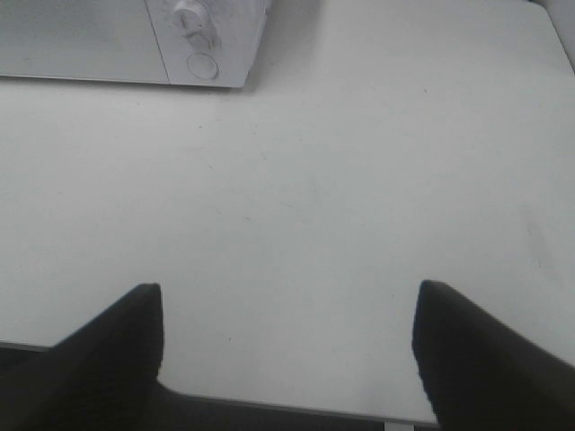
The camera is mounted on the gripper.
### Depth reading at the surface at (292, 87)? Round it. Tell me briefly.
56 cm from the camera.

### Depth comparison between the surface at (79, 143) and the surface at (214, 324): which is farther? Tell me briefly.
Farther: the surface at (79, 143)

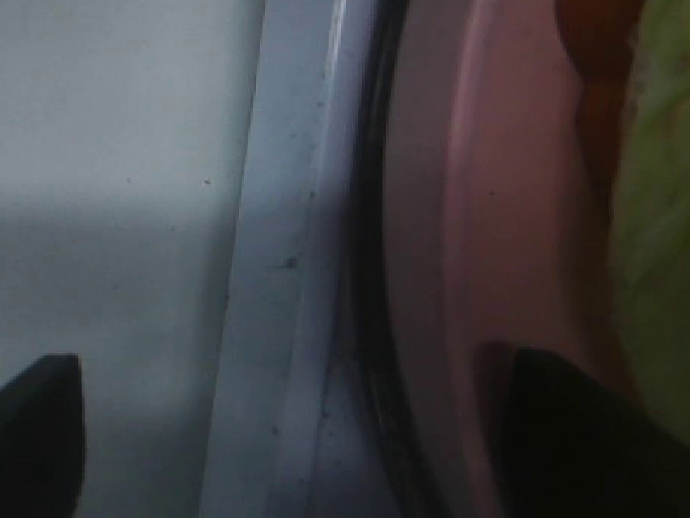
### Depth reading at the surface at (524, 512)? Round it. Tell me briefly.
12 cm from the camera.

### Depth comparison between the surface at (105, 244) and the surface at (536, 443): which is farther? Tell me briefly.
Farther: the surface at (105, 244)

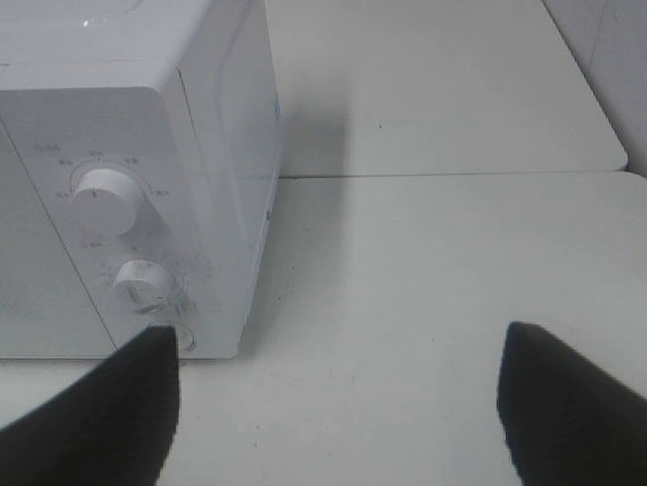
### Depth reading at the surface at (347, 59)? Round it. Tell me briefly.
84 cm from the camera.

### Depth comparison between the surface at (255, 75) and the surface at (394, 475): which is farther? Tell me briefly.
Farther: the surface at (255, 75)

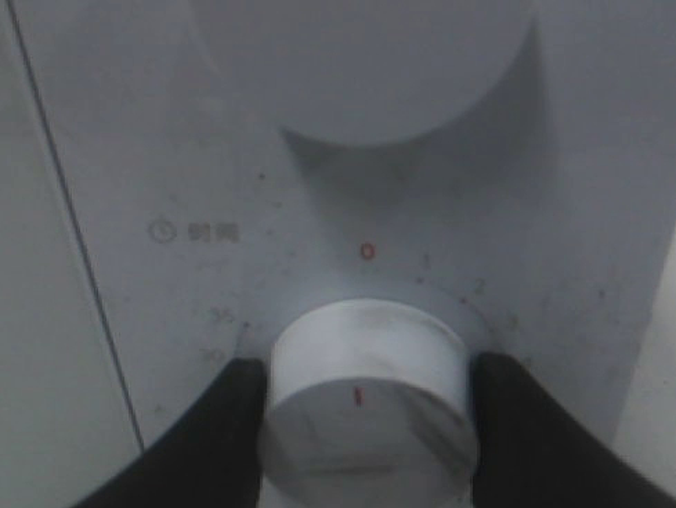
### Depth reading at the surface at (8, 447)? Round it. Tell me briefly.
15 cm from the camera.

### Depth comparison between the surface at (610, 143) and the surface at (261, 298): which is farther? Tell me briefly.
Farther: the surface at (261, 298)

